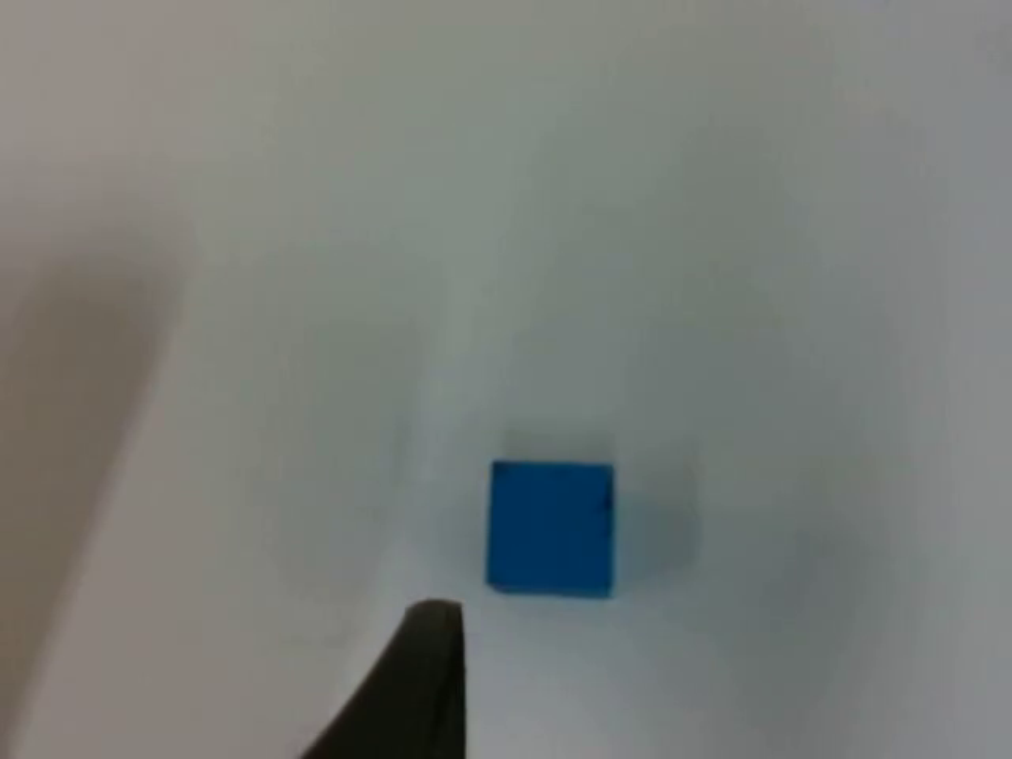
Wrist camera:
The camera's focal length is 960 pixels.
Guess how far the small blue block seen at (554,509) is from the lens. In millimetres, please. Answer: Close to 376mm.
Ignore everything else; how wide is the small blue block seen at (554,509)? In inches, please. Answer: Just about 1.9in.
